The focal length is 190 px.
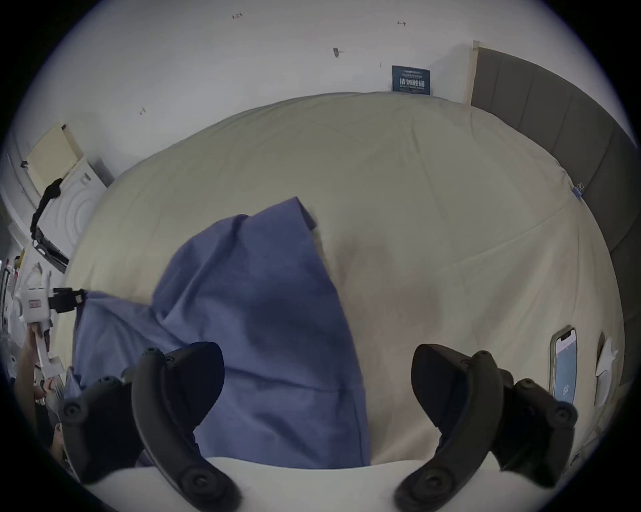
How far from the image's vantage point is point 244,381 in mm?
121

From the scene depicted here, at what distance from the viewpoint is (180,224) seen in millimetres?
225

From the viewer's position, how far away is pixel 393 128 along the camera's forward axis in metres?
0.285

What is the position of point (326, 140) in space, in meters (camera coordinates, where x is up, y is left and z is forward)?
(0.196, -0.009, 0.283)

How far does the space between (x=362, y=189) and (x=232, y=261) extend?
0.526 feet

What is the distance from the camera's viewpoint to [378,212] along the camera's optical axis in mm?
183

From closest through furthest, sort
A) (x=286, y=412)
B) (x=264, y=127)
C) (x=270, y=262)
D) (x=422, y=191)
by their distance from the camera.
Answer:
(x=286, y=412) < (x=270, y=262) < (x=422, y=191) < (x=264, y=127)

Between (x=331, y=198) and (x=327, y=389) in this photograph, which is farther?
(x=331, y=198)

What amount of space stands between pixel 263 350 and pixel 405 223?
16.9cm

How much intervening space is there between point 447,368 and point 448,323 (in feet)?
0.255

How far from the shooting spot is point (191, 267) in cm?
17.8

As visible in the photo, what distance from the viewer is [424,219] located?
0.171 m

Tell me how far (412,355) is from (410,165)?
0.227 meters

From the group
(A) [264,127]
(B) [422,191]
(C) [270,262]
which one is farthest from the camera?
(A) [264,127]

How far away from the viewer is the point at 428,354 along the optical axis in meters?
0.077

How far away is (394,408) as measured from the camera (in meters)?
0.097

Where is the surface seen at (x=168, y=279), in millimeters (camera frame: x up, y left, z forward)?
(-27, 178, 174)

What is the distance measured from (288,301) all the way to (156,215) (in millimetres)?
318

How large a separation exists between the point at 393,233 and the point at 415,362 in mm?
116

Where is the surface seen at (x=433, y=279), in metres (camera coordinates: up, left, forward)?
(-0.019, -0.095, 0.140)

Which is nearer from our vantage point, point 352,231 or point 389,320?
point 389,320

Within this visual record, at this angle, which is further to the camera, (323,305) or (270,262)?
(270,262)

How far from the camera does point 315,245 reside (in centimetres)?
17.3
